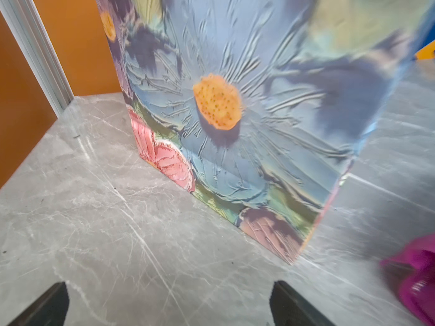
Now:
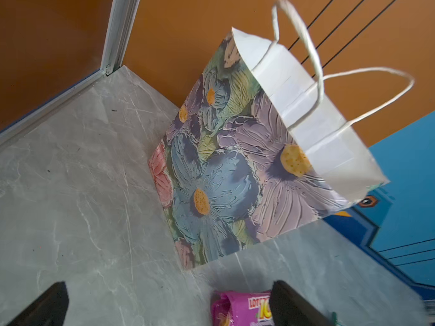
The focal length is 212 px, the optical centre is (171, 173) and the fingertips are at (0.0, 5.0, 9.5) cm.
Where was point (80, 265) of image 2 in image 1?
out of view
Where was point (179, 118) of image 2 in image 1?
[110, 37]
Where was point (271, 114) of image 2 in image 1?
out of view
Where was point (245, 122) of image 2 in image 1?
out of view
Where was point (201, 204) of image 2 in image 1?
[219, 107]
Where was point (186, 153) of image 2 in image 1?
[142, 58]
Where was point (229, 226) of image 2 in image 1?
[302, 59]
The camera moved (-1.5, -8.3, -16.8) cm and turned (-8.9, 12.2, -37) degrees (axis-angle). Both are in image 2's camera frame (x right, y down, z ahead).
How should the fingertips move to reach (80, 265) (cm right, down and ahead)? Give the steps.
In image 1: out of view, so can't triangulate
Estimated depth ≈ 30.0 cm
Right of the camera ≈ -12.9 cm
Down from the camera ≈ 12.2 cm
From the fingertips = (right, down, depth) - fingertips = (-12.9, 12.2, 30.0) - (0.0, 5.0, 9.5) = (-12.9, 7.2, 20.5) cm
If I closed now, would that point be between the fingertips? no
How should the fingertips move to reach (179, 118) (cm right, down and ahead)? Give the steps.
In image 1: (110, 37)
Lens distortion: small
With the camera's turn undone = (110, 37) rotated by (8.9, -12.2, 37) degrees = (176, -48)
Parallax in y = -48 - 118 = -166 px
Pixels from centre = -48 - 173 = -221 px
Depth = (focal length · move down - pixels from centre · move ahead) / parallax = (212 · (-8.3) - (-221) · (-16.8)) / (-166) = (-1759.6 - 3712.8) / (-166) = -5472.4 / (-166) = 33.0 cm
Right of the camera ≈ 1.3 cm
Down from the camera ≈ -8.0 cm
From the fingertips = (right, down, depth) - fingertips = (1.3, -8.0, 33.0) - (0.0, 5.0, 9.5) = (1.3, -13.0, 23.5) cm
If I closed now, would that point be between the fingertips? no
